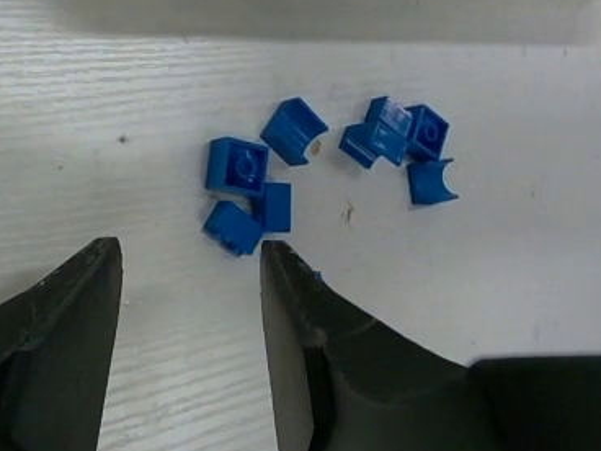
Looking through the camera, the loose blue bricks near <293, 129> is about 0.206 m away.
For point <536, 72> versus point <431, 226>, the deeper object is point <536, 72>.
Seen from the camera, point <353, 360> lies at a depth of 0.081 m.
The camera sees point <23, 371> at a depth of 0.074 m.
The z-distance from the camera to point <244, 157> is 0.190 m.
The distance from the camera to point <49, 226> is 0.164 m.
